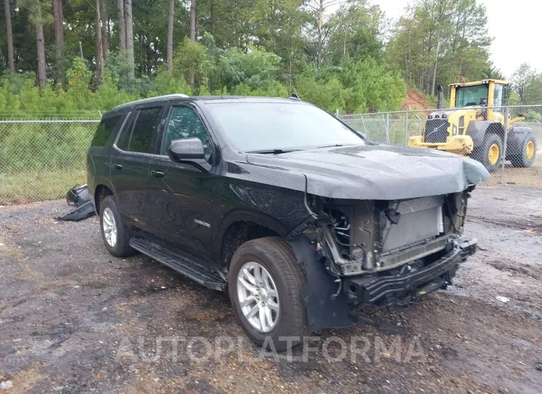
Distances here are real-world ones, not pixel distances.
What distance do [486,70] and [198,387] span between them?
175 ft

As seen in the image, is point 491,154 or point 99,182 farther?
point 491,154

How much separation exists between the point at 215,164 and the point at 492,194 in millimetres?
8033

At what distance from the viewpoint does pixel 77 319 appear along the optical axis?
390 cm

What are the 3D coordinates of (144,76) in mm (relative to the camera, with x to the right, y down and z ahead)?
(-5343, -5064, 18578)

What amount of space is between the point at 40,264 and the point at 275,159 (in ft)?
12.6

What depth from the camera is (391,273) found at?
308 centimetres

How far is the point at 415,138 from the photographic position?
43.4 ft

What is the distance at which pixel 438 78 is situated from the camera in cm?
4781

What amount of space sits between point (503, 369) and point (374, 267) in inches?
44.2

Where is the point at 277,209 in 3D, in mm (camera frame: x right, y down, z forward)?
(47, 85, 3021)

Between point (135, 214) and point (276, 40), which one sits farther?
point (276, 40)

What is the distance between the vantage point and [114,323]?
380 centimetres

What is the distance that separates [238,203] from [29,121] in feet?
25.4

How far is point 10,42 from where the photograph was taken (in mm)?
25500

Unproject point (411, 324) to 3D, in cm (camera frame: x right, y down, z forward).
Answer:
(116, 105, 365)

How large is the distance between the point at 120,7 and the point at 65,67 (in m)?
5.16

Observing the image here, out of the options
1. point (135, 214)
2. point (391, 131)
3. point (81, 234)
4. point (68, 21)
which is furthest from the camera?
point (68, 21)

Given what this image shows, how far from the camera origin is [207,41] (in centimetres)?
2136

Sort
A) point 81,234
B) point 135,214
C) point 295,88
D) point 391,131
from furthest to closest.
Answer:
1. point 295,88
2. point 391,131
3. point 81,234
4. point 135,214

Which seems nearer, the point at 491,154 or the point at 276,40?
the point at 491,154

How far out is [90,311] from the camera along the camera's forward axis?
408cm

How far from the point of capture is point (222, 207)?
3.51m
